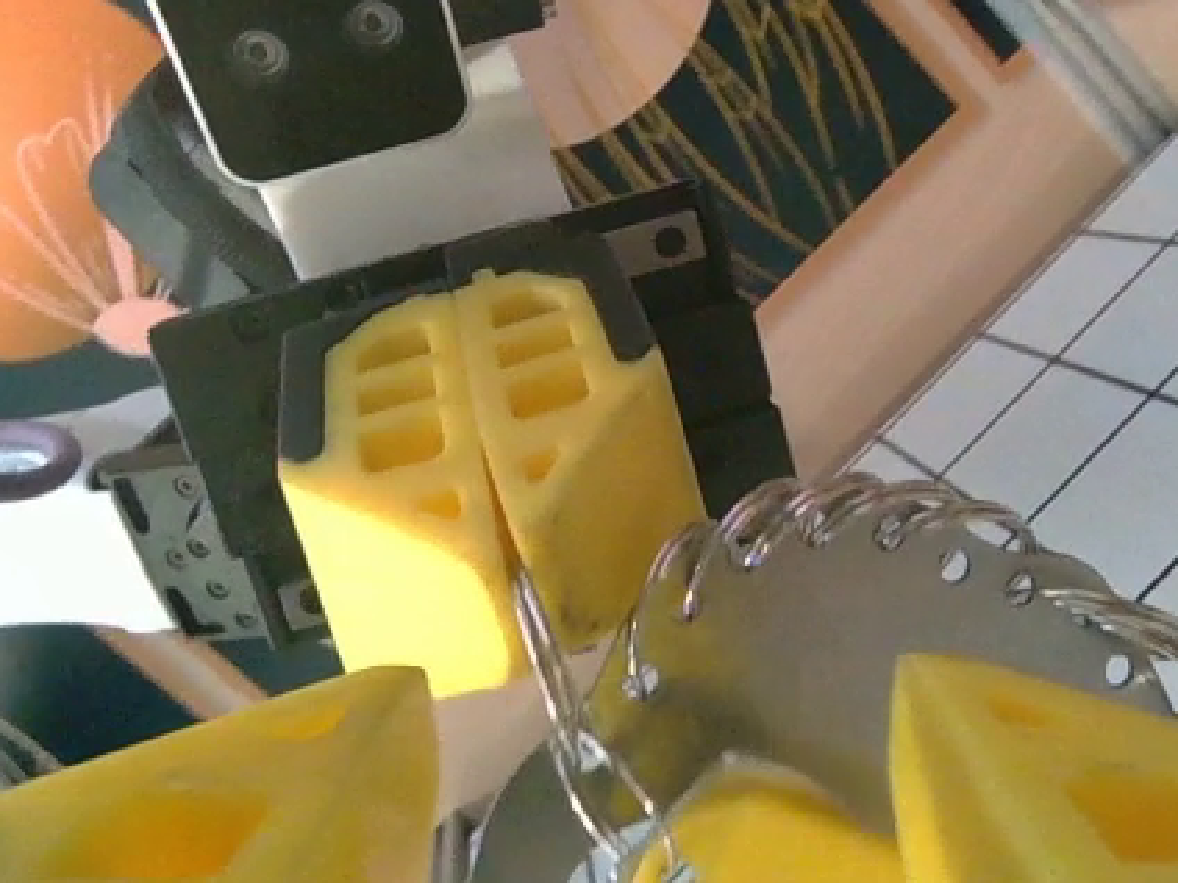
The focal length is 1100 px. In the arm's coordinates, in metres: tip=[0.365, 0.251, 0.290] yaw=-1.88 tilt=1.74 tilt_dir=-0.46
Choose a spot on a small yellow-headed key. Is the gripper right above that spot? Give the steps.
Small yellow-headed key: at (765, 867)
Where the gripper would land: below the picture
Error right in the picture ≈ -0.009 m
Error up in the picture ≈ 0.013 m
Picture right, in the arm's axes = (cos(yaw), sin(yaw)) = (cos(-1.88), sin(-1.88)) = (-0.304, -0.953)
Picture up, in the arm's axes = (-sin(yaw), cos(yaw)) = (0.953, -0.304)
Move = error right * picture right + error up * picture up = -0.009 * (-0.304, -0.953) + 0.013 * (0.953, -0.304) = (0.015, 0.005) m
Goal = tip + move = (0.365, 0.251) + (0.015, 0.005) = (0.380, 0.256) m
Distance to move = sqrt(0.015^2 + 0.005^2) = 0.016 m
Lined up (within 0.02 m)? 0.016 < 0.02, so yes
